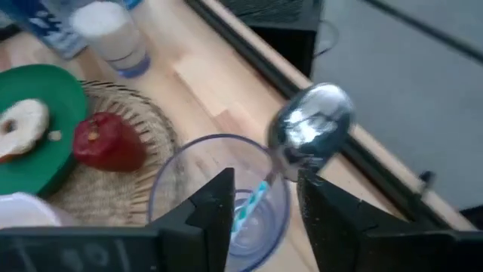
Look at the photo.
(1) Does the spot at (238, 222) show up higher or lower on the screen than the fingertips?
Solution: lower
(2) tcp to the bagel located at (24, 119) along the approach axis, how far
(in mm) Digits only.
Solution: 235
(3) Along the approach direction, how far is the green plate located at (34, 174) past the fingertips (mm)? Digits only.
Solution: 192
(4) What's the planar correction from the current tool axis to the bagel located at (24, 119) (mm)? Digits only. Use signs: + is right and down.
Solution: [-324, 42]
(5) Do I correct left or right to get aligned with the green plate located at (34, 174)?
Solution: left
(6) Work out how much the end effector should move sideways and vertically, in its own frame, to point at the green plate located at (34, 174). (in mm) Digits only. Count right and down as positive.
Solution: [-294, 105]
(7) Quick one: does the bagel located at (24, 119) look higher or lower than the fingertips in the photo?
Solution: higher
